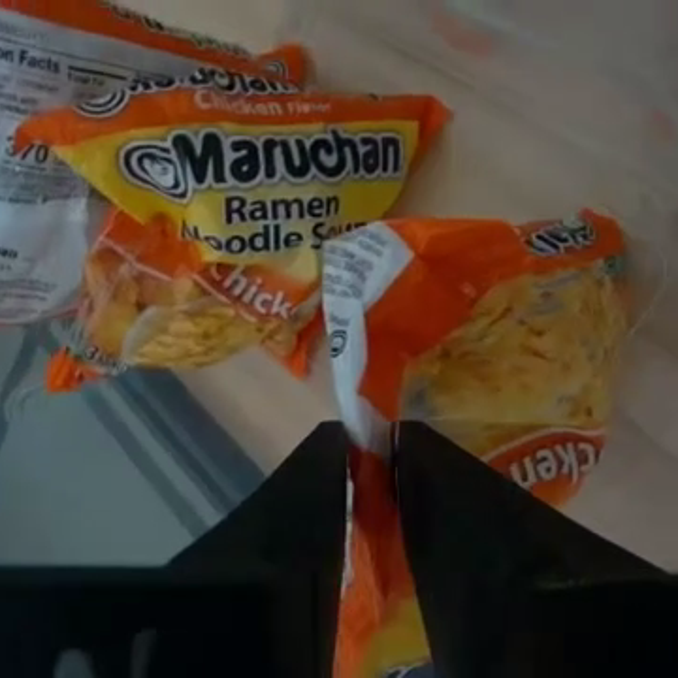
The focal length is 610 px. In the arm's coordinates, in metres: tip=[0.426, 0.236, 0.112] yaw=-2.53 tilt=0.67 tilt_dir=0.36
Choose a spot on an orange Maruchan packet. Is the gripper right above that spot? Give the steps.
Orange Maruchan packet: pixel (492, 349)
Spot straight below the gripper: (567, 353)
Gap right in the image ≈ 0.010 m (measured parallel to the ground, though from here the point appears left of the landing spot)
Gap up in the image ≈ 0.016 m
Image right, in the arm's axes = (cos(yaw), sin(yaw)) = (cos(-2.53), sin(-2.53)) = (-0.819, -0.574)
Image up, in the arm's axes = (-sin(yaw), cos(yaw)) = (0.574, -0.819)
Move = gap right · image right + gap up · image up = 0.010 · (-0.819, -0.574) + 0.016 · (0.574, -0.819) = (0.001, -0.019) m
Target = tip + move = (0.426, 0.236) + (0.001, -0.019) = (0.427, 0.217) m
Length of the move = √(0.001² + (-0.019)²) = 0.019 m
Lined up (within 0.02 m)? 0.019 < 0.02, so yes
